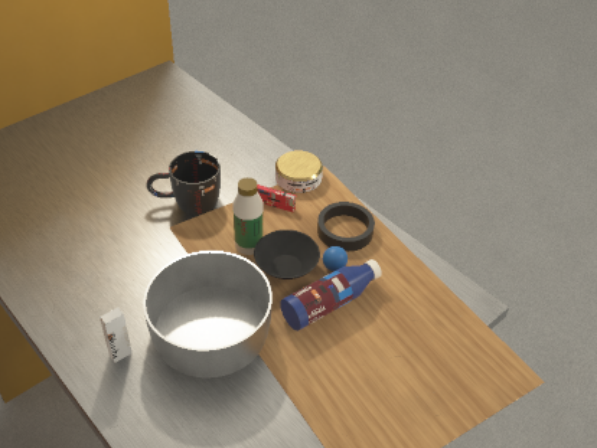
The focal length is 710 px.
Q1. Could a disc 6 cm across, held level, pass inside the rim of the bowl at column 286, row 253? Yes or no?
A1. yes

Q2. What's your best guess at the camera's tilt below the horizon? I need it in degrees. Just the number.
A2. 45

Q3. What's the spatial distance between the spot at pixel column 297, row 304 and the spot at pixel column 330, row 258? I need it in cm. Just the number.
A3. 12

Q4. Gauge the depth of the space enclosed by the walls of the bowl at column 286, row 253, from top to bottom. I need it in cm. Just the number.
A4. 3

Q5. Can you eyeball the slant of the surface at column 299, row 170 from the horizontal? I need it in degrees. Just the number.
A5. 1

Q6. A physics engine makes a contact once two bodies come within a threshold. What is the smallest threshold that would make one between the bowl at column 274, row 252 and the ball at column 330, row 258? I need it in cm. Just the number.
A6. 1

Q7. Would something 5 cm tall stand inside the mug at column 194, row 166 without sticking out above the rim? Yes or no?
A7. yes

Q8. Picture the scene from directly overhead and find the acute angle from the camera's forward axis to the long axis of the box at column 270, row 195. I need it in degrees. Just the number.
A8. 70

